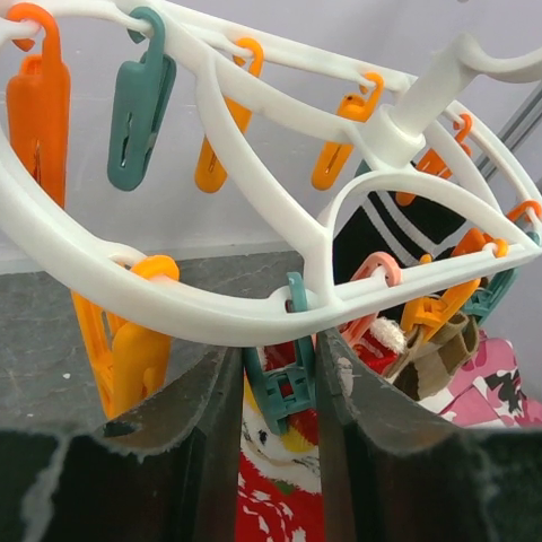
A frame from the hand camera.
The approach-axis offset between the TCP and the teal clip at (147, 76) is three inches.
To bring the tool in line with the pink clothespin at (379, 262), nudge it right.
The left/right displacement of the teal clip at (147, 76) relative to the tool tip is two inches to the left.
